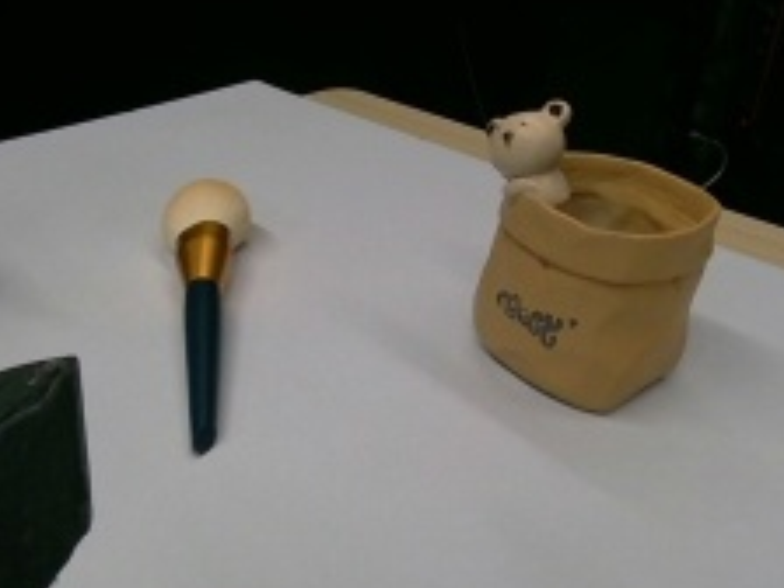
Measured across, the tan bag-shaped holder at pixel (x=593, y=274) comes to 7.6 cm.
Depth-wise, of the tan bag-shaped holder at pixel (x=593, y=274) and the makeup brush at pixel (x=204, y=218), the nearer is the tan bag-shaped holder.
